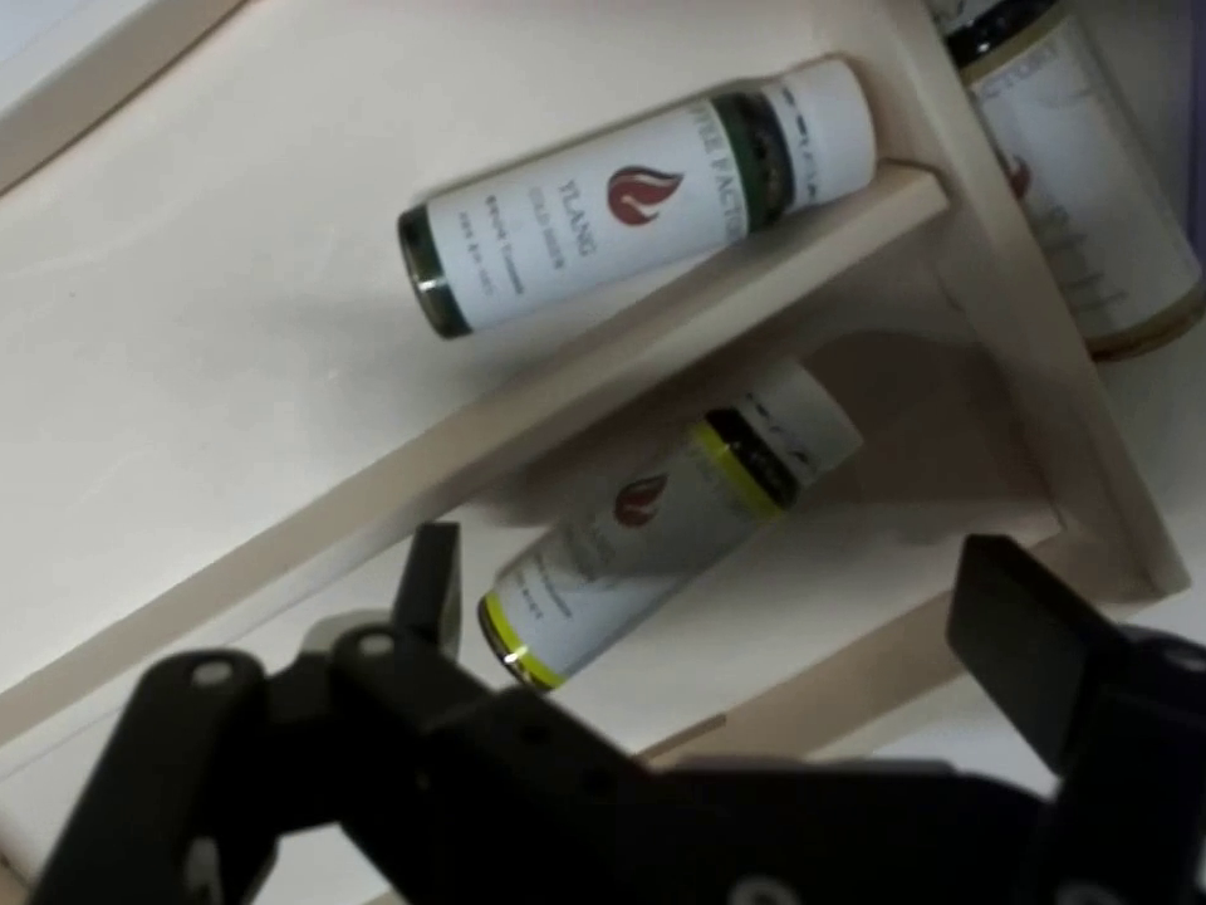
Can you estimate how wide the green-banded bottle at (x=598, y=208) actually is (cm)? ~2.3 cm
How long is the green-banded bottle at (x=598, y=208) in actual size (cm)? ~7.7 cm
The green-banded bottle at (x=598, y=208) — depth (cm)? ~14.4 cm
